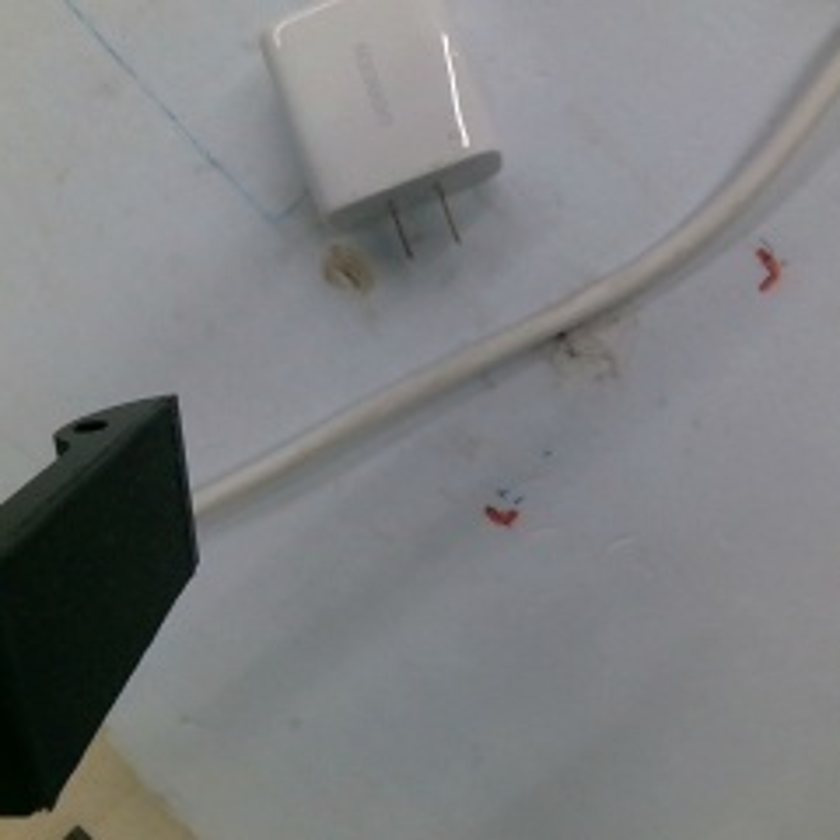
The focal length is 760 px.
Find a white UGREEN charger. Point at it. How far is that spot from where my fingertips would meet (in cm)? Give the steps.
Where the fingertips would meet: at (527, 463), depth ≈ 11.2 cm
White UGREEN charger: at (393, 131), depth ≈ 17.9 cm
Forward = object depth - fingertip depth = 17.9 - 11.2 = 6.7 cm
Right of the fingertips ≈ -2.5 cm
Down from the fingertips ≈ -7.5 cm
Total distance = √(forward² + right² + down²) = √(6.7² + (-2.5)² + (-7.5)²) = 10.4 cm
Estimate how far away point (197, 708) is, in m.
0.215
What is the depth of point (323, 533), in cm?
21.1
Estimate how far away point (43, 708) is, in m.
0.069
